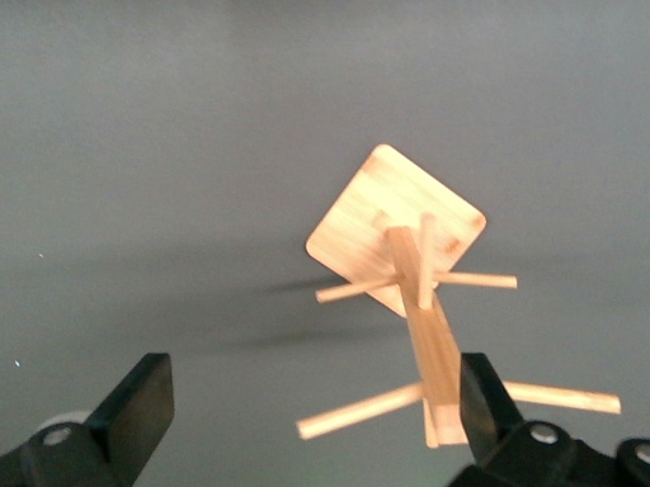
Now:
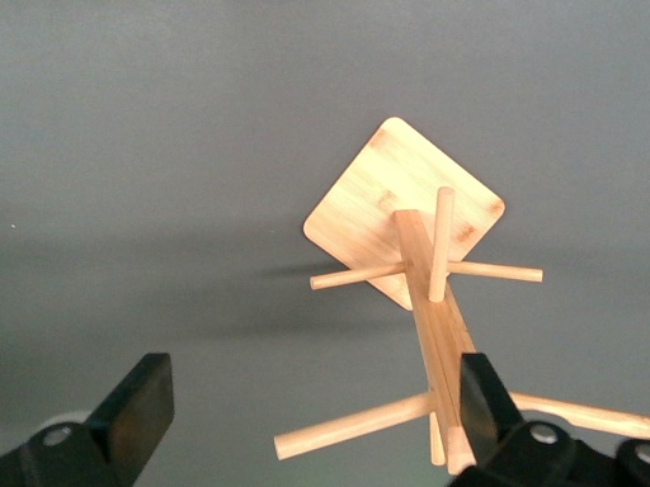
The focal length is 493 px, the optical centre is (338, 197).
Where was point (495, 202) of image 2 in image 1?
[477, 216]
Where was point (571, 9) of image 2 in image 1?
[536, 44]
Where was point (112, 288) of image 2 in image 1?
[132, 308]
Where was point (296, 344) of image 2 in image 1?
[303, 352]
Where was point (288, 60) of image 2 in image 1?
[287, 97]
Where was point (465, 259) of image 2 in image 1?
[452, 269]
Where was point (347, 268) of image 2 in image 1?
[347, 281]
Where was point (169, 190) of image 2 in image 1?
[183, 217]
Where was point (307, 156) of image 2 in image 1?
[307, 182]
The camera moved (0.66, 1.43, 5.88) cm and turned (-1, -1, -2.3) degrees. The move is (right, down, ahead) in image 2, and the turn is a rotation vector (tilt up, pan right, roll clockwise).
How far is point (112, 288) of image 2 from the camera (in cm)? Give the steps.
In image 1: (132, 308)
Lens distortion: small
Without the rotation = (132, 308) rotated by (1, 1, 2.3) degrees = (139, 290)
Parallax in x = 139 - 112 = 27 px
Pixels from centre = 139 - 338 = -199 px
Depth = (focal length * move right - pixels from centre * move ahead) / parallax = (493 * 0.66 - (-199) * 5.88) / 27 = (325.38 - (-1170.12)) / 27 = 1495.5 / 27 = 55.4 cm
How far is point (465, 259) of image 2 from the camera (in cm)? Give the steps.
In image 1: (452, 269)
Lens distortion: small
Without the rotation = (452, 269) rotated by (1, 1, 2.3) degrees = (458, 265)
Parallax in x = 458 - 465 = -7 px, too small to triangulate
Depth ~ 53.8 cm
